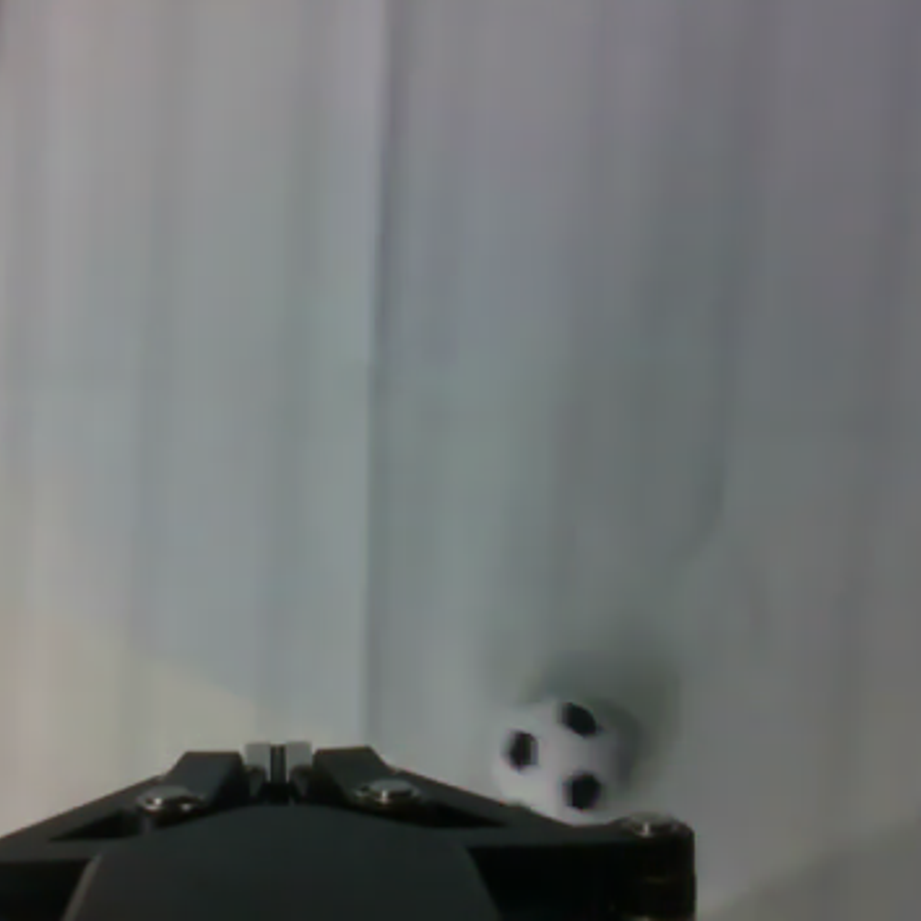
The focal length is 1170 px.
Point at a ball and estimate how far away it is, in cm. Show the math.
Pixel: (560, 755)
Opposite edges: (496, 739), (627, 772)
Size in pixels = √((627 - 496)² + (772 - 739)²) = 135 px
Actual size ≈ 3.4 cm
Depth = focal length × actual size / size in pixels = 1170 × 3.4 / 135 = 29.5 cm
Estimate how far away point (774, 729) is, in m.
0.327
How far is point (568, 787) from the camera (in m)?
0.298
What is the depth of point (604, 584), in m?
0.329
